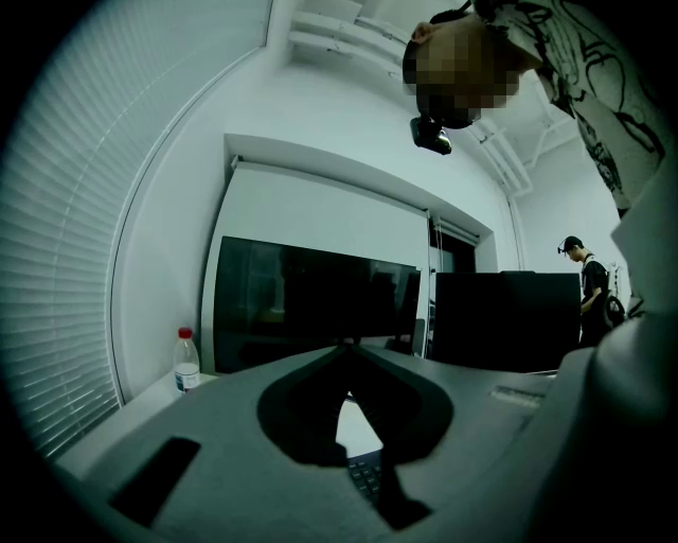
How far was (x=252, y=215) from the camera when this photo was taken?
66.7cm

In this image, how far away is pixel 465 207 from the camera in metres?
1.027

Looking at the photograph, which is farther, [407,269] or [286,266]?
[407,269]

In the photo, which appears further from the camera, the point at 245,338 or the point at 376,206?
the point at 376,206

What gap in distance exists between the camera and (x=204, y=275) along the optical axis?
0.664m

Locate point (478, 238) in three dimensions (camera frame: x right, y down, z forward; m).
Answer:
(1.389, -0.322, 1.317)

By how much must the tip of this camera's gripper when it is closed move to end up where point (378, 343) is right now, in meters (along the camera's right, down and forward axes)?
(0.107, 0.173, 0.351)

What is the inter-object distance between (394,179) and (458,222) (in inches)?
29.73

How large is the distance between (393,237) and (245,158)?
946mm

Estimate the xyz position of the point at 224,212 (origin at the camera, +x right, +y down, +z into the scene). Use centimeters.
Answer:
(-54.3, -26.5, 62.2)

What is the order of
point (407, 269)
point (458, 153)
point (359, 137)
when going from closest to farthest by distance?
point (407, 269) < point (359, 137) < point (458, 153)

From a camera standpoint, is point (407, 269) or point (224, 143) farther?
point (224, 143)

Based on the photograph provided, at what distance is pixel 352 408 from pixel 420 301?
729 millimetres

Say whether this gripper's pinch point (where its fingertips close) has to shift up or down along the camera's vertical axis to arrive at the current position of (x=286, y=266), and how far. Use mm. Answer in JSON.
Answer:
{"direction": "up", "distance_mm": 61}

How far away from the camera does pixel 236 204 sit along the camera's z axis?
645 mm

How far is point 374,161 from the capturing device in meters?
0.761

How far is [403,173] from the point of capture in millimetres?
822

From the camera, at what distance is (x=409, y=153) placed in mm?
885

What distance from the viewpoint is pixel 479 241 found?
4.360 feet

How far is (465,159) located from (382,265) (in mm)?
1837

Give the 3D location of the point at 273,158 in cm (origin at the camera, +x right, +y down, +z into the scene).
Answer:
(-35.2, -58.2, 70.1)

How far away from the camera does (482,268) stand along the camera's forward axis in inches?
50.40

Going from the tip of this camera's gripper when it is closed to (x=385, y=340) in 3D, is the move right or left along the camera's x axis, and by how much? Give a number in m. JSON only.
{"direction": "right", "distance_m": 0.129}

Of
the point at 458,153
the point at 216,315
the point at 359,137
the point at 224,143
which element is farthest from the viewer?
the point at 458,153

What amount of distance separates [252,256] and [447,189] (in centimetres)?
128.8

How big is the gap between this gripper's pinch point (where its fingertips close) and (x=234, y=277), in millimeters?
362

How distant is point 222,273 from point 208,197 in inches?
20.85
